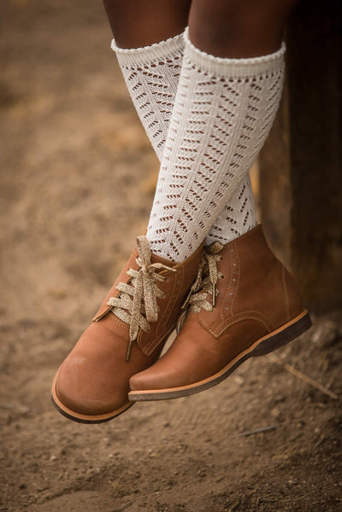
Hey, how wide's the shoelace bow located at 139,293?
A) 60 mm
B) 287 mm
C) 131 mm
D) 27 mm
A
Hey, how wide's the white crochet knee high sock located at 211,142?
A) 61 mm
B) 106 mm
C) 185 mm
B
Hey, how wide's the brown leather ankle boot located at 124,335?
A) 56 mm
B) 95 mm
B
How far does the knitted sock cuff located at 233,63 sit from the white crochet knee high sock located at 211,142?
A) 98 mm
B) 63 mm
A
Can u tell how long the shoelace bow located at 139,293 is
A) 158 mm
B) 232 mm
A
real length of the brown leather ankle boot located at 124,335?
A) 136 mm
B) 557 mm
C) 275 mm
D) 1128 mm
C
